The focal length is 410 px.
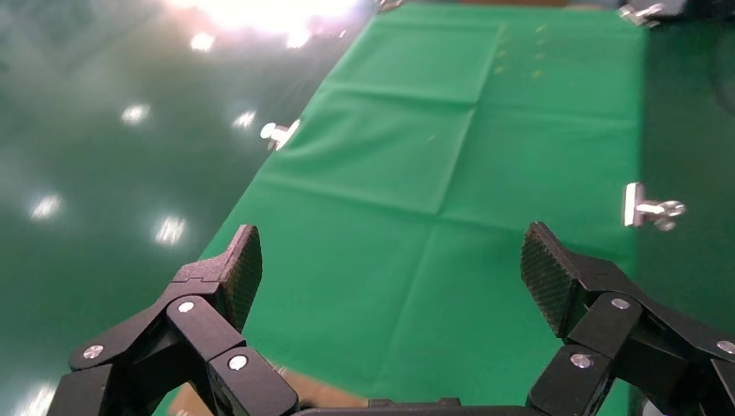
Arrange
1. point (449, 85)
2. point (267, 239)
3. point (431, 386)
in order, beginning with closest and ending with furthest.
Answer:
point (431, 386) → point (267, 239) → point (449, 85)

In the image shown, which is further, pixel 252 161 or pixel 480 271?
pixel 252 161

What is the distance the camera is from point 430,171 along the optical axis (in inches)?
26.96

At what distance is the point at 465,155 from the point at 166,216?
1.663 ft

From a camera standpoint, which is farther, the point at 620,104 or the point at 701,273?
the point at 620,104

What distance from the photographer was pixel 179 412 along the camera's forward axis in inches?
18.69

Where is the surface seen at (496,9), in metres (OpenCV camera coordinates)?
(0.311, -0.479, 0.993)

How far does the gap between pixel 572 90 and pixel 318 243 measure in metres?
0.573

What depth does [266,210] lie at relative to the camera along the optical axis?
0.655m

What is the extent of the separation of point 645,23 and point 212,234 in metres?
1.009

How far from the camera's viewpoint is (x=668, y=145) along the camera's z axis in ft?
2.247

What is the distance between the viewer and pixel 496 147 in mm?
710

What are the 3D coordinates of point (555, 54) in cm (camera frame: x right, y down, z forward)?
(39.5, -32.2, 86.4)

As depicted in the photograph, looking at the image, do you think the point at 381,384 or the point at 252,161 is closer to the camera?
the point at 381,384

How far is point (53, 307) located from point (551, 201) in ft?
2.461

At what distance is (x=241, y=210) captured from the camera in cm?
65.8

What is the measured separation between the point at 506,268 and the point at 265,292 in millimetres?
335

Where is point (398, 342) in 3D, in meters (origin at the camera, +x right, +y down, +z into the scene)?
(0.039, 0.168, 0.508)

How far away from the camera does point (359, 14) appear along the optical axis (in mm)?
1022

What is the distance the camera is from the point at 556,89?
79.6 cm

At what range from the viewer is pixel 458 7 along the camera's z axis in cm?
101.0

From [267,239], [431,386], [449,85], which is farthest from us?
[449,85]

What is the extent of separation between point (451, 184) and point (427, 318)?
9.29 inches
